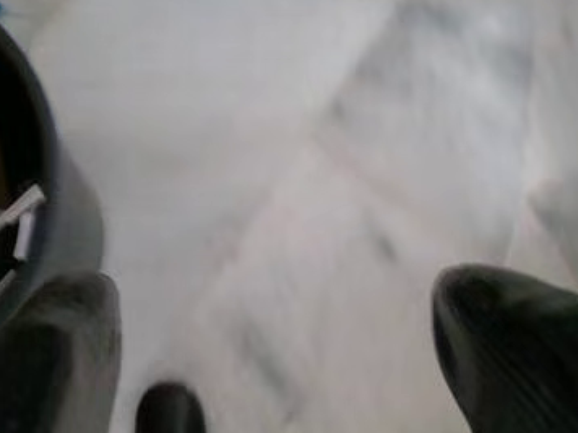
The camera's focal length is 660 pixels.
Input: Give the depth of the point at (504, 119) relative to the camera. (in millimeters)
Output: ~696 mm
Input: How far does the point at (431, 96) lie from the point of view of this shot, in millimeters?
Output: ~691 mm
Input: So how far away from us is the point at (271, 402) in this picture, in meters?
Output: ~0.625 m
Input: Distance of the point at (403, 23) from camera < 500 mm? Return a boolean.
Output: false
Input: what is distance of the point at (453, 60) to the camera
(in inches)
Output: ~27.5 in
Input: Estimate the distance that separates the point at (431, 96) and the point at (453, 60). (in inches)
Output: ~1.7 in
